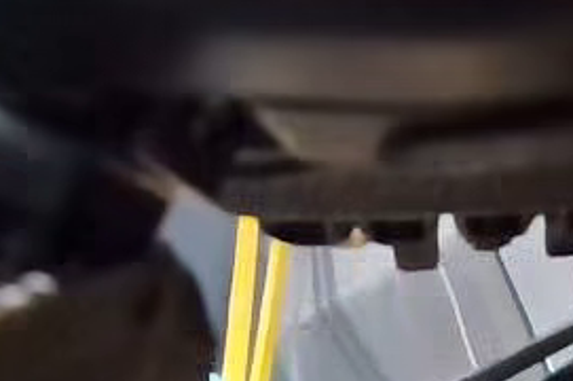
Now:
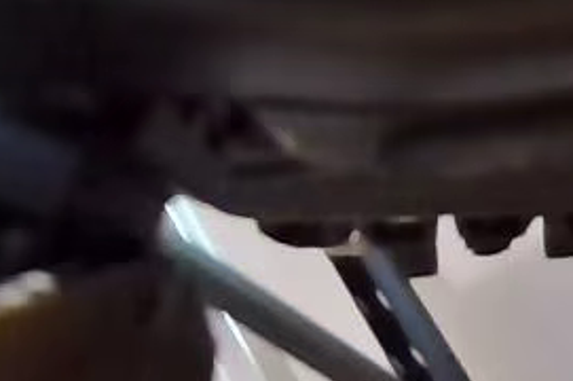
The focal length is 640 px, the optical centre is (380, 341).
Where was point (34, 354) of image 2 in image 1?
on the gripper
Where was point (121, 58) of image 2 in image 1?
on the gripper
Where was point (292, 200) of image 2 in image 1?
on the gripper
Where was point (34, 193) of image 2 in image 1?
on the gripper
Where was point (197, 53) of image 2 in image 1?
on the gripper
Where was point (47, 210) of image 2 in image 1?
on the gripper
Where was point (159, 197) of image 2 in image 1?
on the gripper
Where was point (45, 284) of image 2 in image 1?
on the gripper
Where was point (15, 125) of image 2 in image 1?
on the gripper
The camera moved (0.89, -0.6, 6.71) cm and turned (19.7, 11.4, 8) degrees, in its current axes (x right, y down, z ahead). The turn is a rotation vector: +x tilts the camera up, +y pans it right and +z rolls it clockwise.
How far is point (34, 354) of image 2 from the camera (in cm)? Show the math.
Same point in image 1: it moves with the camera, so can't triangulate
Depth by eye ≈ 4.8 cm
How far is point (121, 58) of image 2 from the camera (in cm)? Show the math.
Same point in image 1: it moves with the camera, so can't triangulate
Depth by eye ≈ 5.0 cm
